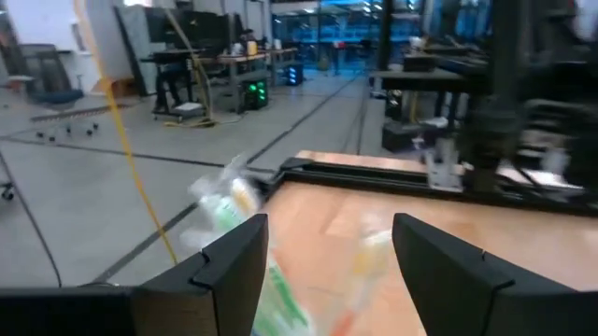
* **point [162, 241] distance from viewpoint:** 1.798 meters
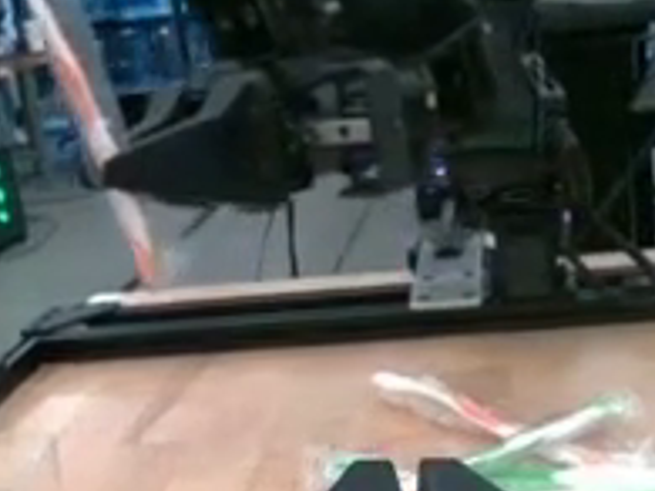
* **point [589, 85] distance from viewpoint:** 1.323 meters
